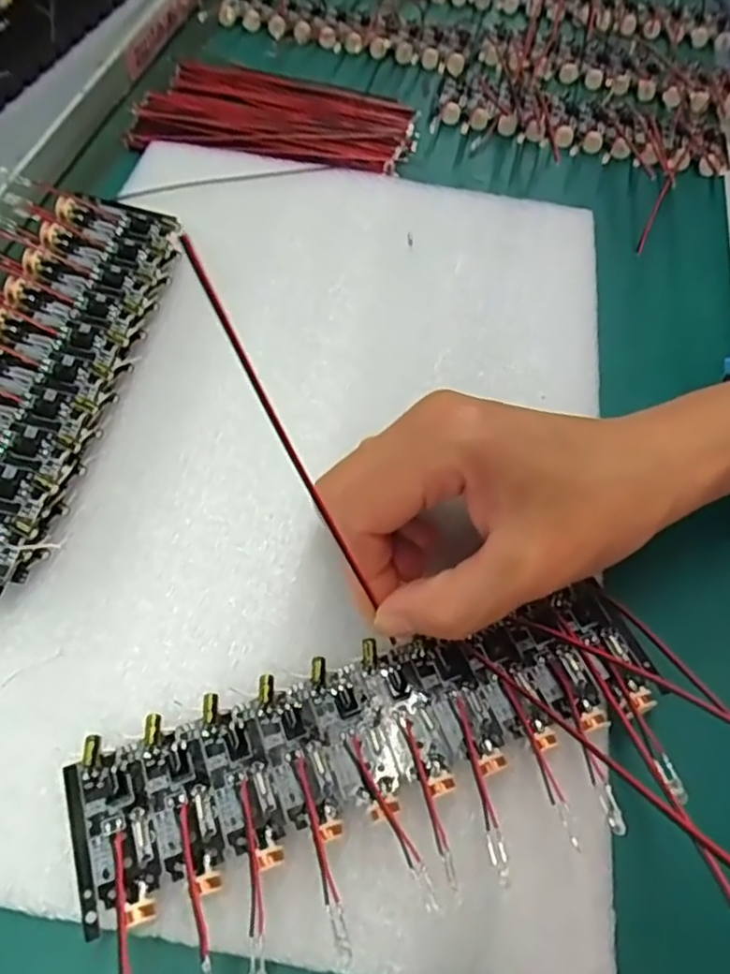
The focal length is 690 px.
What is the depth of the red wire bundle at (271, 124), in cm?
36.8
